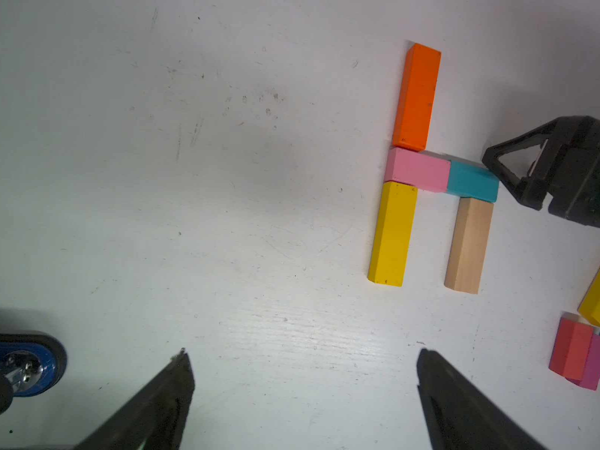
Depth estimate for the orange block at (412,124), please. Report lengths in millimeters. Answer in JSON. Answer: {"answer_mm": 231}
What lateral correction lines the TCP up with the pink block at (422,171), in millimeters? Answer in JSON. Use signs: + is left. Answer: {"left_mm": -104}
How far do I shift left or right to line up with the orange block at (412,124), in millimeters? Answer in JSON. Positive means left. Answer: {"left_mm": -93}
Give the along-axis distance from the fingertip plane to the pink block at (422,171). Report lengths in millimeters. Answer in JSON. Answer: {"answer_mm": 166}
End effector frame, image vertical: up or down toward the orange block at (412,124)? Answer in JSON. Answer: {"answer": "up"}
